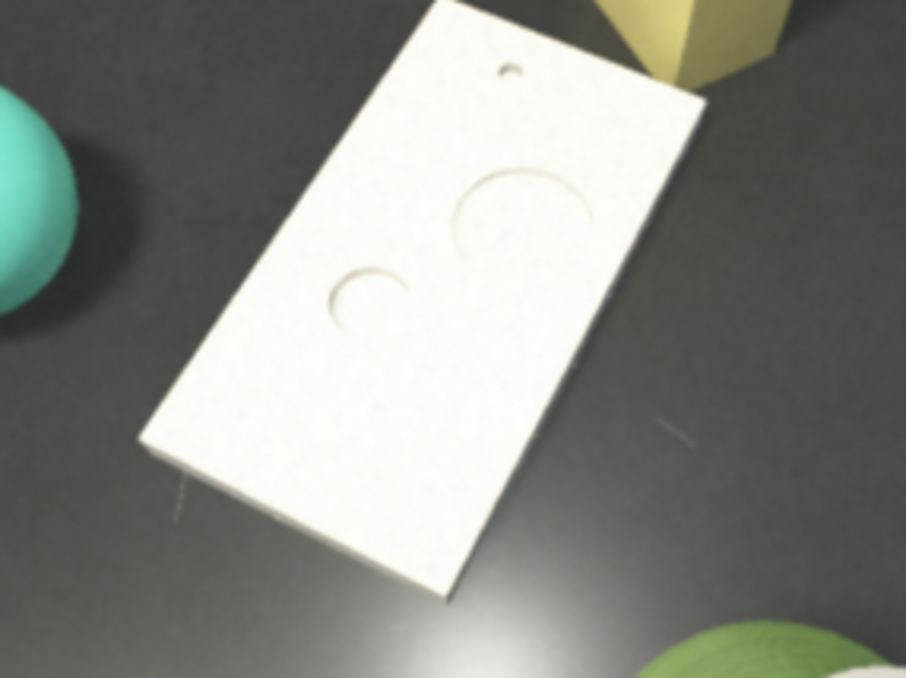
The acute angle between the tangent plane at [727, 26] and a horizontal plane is 90°.
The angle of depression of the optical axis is 65°.
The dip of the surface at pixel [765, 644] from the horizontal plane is 63°.
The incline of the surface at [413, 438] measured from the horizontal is 0°.
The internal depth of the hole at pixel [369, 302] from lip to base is 0.2 inches.
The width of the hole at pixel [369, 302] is 0.9 inches.
